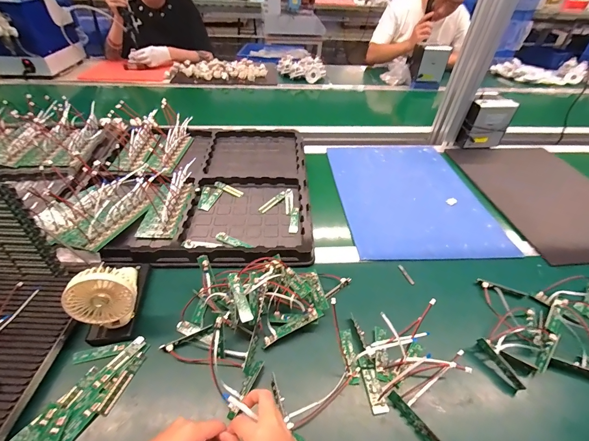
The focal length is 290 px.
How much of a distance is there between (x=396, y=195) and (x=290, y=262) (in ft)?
1.212

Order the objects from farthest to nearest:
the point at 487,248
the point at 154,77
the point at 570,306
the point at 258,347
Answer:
1. the point at 154,77
2. the point at 487,248
3. the point at 570,306
4. the point at 258,347

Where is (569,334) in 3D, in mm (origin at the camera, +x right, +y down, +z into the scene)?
(474, 197, 508)

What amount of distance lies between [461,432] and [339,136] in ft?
2.976

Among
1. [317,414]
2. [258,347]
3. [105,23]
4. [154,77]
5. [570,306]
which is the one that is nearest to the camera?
[317,414]

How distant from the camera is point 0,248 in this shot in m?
0.486

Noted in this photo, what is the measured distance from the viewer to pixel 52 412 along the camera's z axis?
389mm

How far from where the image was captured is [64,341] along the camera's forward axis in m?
0.456

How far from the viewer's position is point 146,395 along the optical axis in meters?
0.432

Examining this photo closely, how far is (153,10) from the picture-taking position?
4.964 feet

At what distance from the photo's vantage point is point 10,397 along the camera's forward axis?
1.276ft

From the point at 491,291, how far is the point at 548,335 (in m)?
0.103

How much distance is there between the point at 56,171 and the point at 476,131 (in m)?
1.200

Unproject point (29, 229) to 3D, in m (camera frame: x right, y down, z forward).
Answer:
(-0.414, 0.014, 0.460)

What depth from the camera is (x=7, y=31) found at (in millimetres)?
1148

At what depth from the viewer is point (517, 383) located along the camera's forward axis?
0.446 m

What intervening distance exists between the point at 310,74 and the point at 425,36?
1.877ft

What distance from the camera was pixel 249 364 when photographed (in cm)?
45.4

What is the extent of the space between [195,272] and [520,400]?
57.2 cm

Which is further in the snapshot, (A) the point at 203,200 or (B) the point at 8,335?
(A) the point at 203,200

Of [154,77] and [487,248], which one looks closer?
[487,248]

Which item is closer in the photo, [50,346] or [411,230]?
[50,346]

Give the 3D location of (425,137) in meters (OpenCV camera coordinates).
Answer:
(0.493, -0.311, 1.105)
